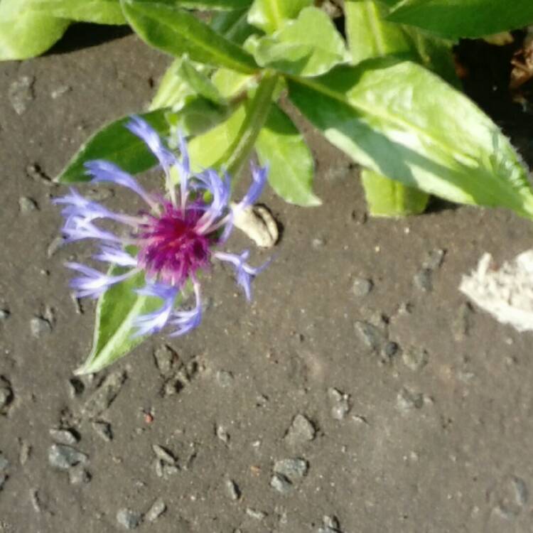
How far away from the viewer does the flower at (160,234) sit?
The flower at (160,234) sits about 27.7 centimetres away.

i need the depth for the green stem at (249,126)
Its depth is about 30.3 centimetres.

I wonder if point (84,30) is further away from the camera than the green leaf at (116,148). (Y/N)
Y.

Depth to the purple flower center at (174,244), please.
27.5 centimetres from the camera.

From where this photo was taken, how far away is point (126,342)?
I'd say 28.8 centimetres.

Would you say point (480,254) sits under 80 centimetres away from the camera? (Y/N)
Y.

